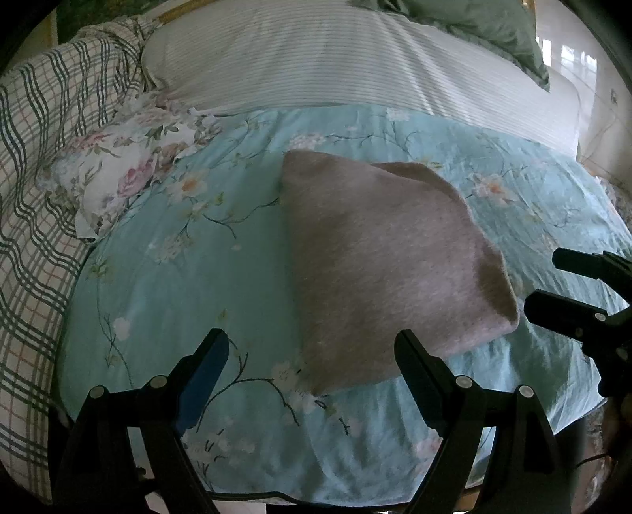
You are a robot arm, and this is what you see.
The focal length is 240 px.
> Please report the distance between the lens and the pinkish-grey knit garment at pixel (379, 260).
21.3 cm
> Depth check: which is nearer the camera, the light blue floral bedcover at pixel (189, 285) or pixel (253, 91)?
The light blue floral bedcover at pixel (189, 285)
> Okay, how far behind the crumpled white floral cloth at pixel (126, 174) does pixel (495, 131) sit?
9.5 cm
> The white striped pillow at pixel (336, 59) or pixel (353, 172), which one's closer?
Pixel (353, 172)
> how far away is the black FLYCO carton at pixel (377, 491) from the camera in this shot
No black FLYCO carton visible
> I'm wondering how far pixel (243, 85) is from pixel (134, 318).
56.1 cm
